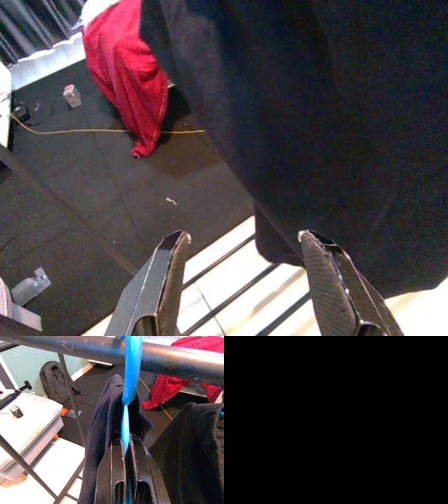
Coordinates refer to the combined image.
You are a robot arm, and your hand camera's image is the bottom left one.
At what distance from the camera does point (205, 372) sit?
0.114m

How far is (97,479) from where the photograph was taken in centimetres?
6.8

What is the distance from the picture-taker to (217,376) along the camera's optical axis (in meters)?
0.113

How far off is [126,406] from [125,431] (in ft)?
0.051

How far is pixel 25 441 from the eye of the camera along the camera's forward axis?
781mm

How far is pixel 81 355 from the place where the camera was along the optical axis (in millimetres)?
153

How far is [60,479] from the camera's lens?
980 mm

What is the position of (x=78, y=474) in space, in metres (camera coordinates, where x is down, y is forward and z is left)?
(0.351, 0.885, 0.204)

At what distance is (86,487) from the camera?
9.8cm

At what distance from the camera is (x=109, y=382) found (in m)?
0.152

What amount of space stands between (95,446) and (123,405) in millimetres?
36

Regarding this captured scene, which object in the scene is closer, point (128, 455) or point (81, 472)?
point (128, 455)

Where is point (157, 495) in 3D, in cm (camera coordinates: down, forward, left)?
(3.4, 6.2, -2.0)

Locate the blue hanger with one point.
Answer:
(125, 431)

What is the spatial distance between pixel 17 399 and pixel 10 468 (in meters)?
0.477

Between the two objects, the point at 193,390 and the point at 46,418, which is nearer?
the point at 46,418

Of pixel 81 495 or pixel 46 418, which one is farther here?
pixel 46 418
